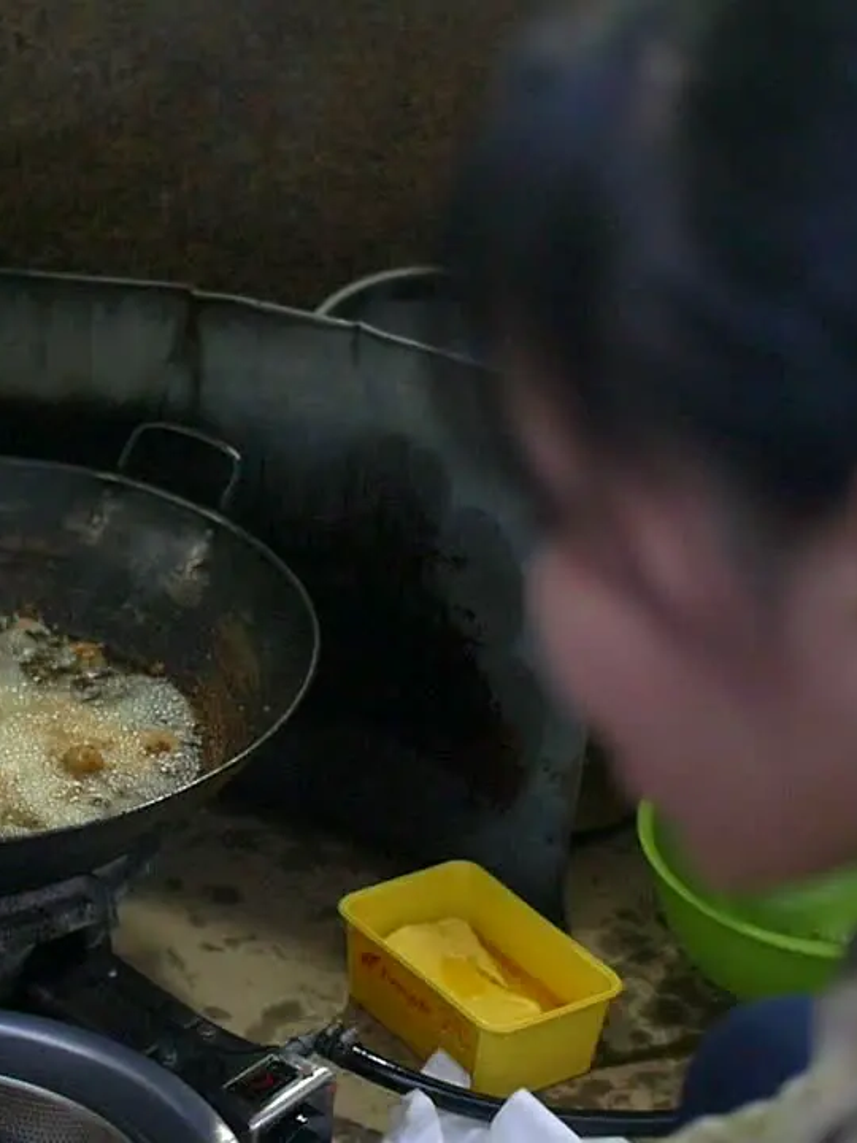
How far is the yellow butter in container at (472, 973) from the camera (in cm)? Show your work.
Opposite edges: (412, 923), (529, 1022)
Physical size: about 11.6 cm
Size in the image = sqrt((529 - 412)^2 + (1022 - 923)^2) = 153 px
Focal length: about 1950 px
Distance = focal length * physical size / size in the image = 1950 * 11.6 / 153 = 147.8 cm
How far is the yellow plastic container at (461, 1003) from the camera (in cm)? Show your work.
Opposite edges: (351, 892), (584, 1073)
Physical size: about 22.1 cm
Size in the image = sqrt((584 - 351)^2 + (1073 - 892)^2) = 295 px
Distance = focal length * physical size / size in the image = 1950 * 22.1 / 295 = 146.1 cm
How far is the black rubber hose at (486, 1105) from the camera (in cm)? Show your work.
Opposite edges: (310, 1043), (669, 1132)
Physical size: about 24.7 cm
Size in the image = sqrt((669 - 310)^2 + (1132 - 1043)^2) = 370 px
Distance = focal length * physical size / size in the image = 1950 * 24.7 / 370 = 130.2 cm
